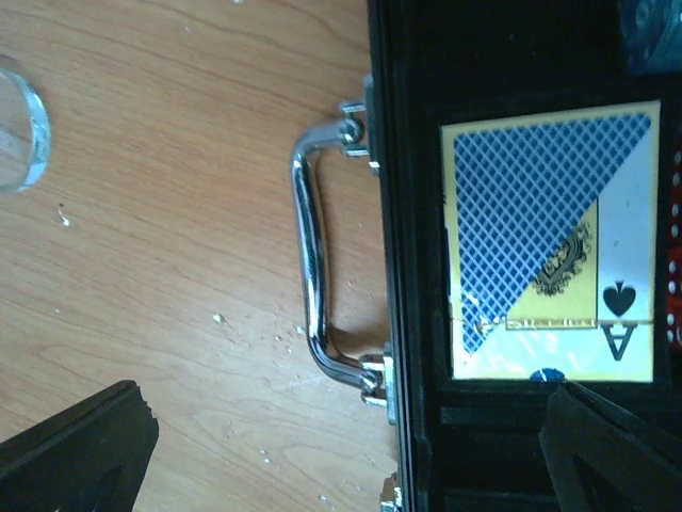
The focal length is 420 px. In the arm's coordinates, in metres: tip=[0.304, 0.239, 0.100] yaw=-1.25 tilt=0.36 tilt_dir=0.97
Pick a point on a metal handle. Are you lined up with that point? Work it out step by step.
Metal handle: at (344, 132)
Going straight down, the gripper lands at: (381, 328)
Offset right in the image ~ -0.017 m
Offset up in the image ~ 0.068 m
Image right, in the arm's axes = (cos(yaw), sin(yaw)) = (cos(-1.25), sin(-1.25)) = (0.315, -0.949)
Image up, in the arm's axes = (-sin(yaw), cos(yaw)) = (0.949, 0.315)
Move = offset right * image right + offset up * image up = -0.017 * (0.315, -0.949) + 0.068 * (0.949, 0.315) = (0.059, 0.038) m
Target = tip + move = (0.304, 0.239) + (0.059, 0.038) = (0.363, 0.277) m
Length of the move = sqrt(0.059**2 + 0.038**2) = 0.070 m
Lined up (within 0.02 m)? 0.070 >= 0.02, so no
